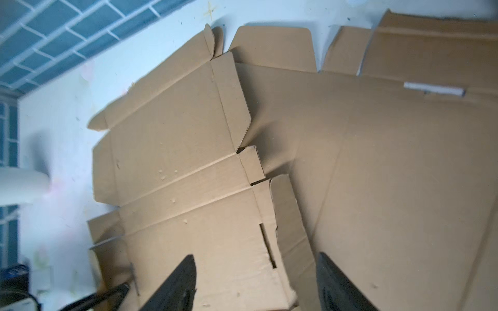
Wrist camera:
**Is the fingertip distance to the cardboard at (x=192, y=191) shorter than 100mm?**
no

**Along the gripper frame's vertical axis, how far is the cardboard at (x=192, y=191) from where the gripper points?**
down: 90mm

